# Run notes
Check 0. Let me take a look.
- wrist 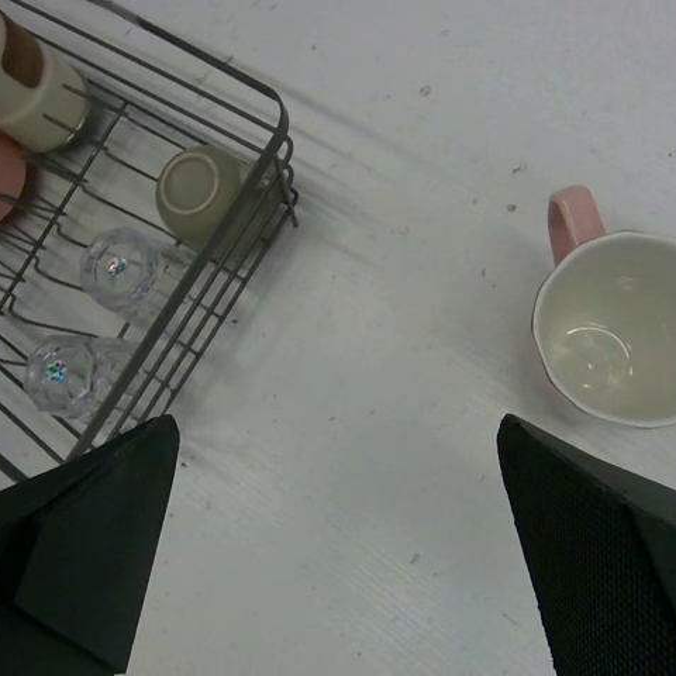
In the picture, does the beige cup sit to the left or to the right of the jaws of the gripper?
Right
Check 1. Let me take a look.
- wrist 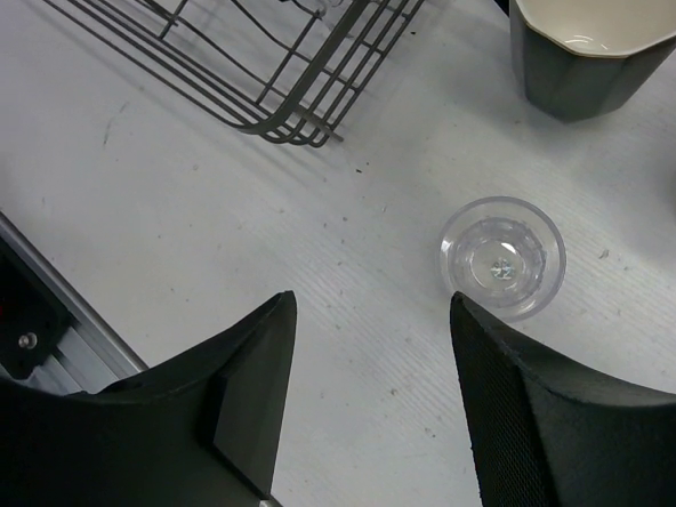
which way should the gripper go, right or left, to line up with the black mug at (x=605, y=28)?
Right
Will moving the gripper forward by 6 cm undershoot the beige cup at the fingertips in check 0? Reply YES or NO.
YES
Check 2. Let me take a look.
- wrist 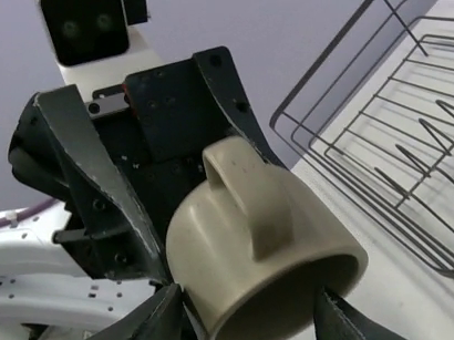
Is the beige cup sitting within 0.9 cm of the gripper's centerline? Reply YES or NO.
NO
